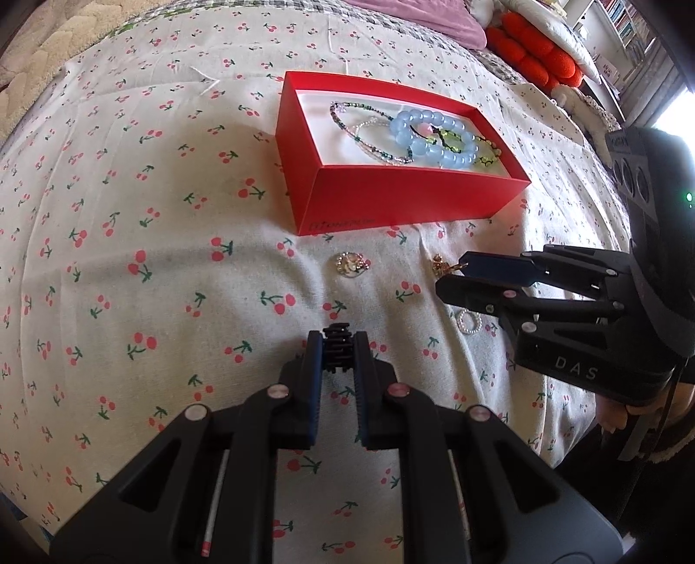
camera-to-pixel (349, 363) distance - 11.3 centimeters
camera-to-pixel (375, 45) distance - 28.4 centimeters
camera-to-pixel (269, 370) distance - 11.5 centimeters
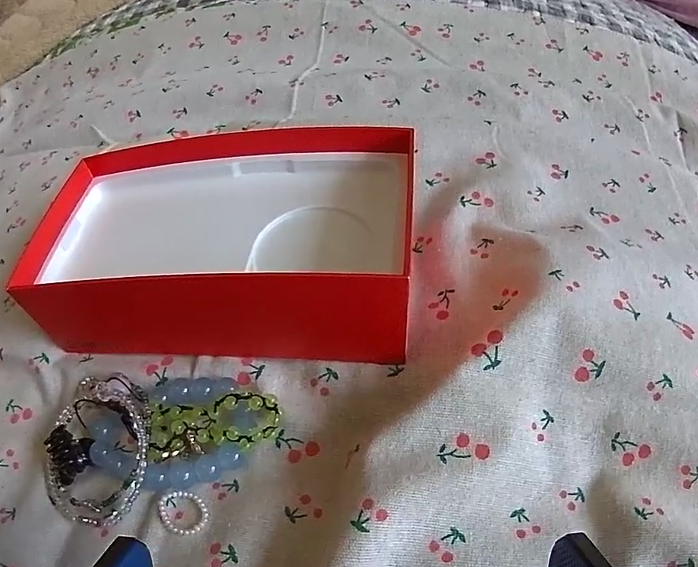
camera-to-pixel (164, 495) distance - 16.8 centimeters
camera-to-pixel (243, 338) distance - 19.3 centimeters
camera-to-pixel (38, 133) distance - 34.5 centimeters
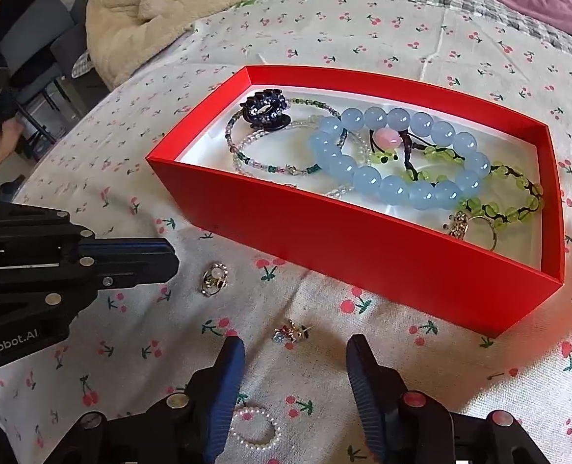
camera-to-pixel (59, 346) distance - 14.1 centimeters
camera-to-pixel (271, 433) distance - 10.2 centimeters
camera-to-pixel (490, 147) distance - 11.4 centimeters
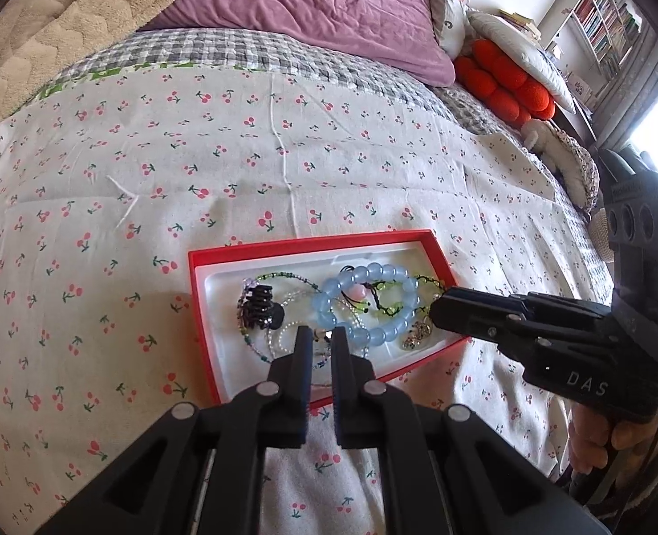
camera-to-pixel (378, 318) distance - 17.6 centimeters
camera-to-pixel (263, 162) distance - 24.0 centimeters
camera-to-pixel (399, 251) distance - 20.3 centimeters
